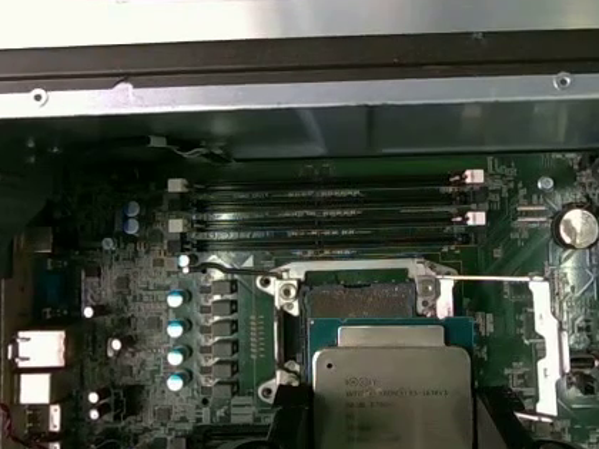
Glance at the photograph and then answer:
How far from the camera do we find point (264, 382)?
0.29 metres

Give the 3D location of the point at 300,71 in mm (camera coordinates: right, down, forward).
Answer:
(0, -40, 146)

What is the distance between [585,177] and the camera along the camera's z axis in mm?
277

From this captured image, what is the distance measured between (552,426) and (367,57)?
226mm

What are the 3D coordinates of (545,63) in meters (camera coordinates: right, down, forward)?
(0.064, -0.042, 0.138)

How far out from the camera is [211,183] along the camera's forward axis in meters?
0.30

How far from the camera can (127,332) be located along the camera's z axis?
0.30m

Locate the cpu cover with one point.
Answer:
[545, 338]

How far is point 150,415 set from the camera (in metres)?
0.30

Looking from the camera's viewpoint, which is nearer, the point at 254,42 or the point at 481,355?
the point at 254,42

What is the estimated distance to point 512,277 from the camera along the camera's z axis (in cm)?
28.0

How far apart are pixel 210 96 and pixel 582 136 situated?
179 millimetres

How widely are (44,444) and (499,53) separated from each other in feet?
0.91

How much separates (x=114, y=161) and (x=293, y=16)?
127 millimetres

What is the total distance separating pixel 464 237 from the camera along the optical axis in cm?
28.1

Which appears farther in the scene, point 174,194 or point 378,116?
point 174,194

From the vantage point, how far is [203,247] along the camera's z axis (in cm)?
29.9

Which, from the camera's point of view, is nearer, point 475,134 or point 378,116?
point 378,116
